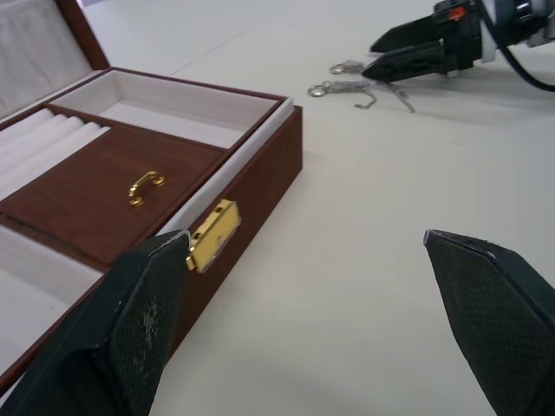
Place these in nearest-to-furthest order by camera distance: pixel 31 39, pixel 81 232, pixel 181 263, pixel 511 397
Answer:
pixel 511 397
pixel 181 263
pixel 81 232
pixel 31 39

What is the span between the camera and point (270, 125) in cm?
19.9

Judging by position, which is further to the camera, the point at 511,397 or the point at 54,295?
the point at 54,295

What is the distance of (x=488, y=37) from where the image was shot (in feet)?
0.92

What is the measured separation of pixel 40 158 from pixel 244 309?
0.14 m

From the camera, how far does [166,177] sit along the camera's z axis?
164 mm

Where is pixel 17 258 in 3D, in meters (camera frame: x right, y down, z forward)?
(-0.119, 0.023, 0.153)

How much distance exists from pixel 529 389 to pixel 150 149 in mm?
178

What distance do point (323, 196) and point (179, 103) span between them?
13.3 centimetres

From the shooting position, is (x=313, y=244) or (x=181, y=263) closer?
(x=181, y=263)

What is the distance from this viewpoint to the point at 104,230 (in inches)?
5.55

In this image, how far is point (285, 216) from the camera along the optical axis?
0.22 metres

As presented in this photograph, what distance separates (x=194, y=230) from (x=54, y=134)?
12.7 centimetres

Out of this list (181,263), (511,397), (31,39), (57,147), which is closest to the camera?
(511,397)

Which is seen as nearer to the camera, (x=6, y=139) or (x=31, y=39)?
(x=6, y=139)

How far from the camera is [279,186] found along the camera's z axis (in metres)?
0.23

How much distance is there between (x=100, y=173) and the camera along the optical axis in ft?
0.56

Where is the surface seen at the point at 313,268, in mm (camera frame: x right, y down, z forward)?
(20, 34, 193)

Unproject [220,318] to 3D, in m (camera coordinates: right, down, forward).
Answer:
(-0.030, 0.056, 0.174)

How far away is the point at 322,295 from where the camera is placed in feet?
0.59

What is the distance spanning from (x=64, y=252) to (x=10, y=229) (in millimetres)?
34

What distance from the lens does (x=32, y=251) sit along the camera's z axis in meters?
0.14

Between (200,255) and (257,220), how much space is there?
63mm
